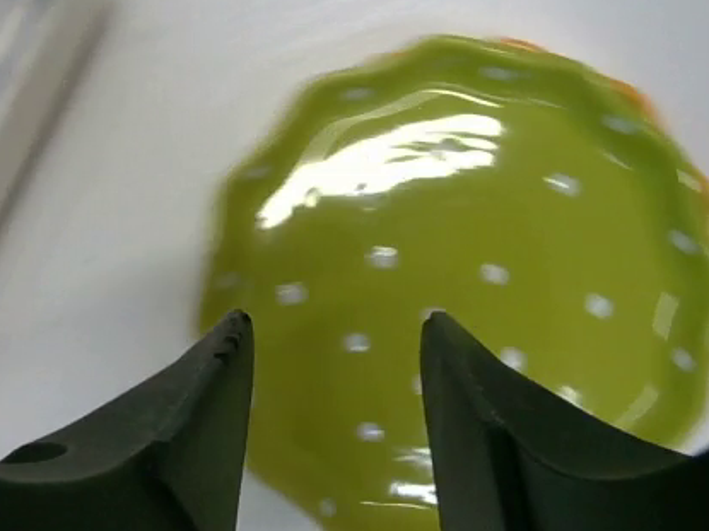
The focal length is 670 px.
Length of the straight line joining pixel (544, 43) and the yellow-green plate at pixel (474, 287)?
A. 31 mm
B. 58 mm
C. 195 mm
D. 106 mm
D.
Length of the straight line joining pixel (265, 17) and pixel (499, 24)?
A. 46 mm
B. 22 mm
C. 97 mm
C.
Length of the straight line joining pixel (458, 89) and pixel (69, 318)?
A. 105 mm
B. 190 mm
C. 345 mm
B.
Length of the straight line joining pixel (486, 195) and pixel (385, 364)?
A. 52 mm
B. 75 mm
B.
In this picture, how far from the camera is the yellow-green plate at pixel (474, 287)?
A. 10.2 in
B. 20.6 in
A.
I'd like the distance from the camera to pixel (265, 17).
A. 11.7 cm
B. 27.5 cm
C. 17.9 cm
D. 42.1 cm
B.
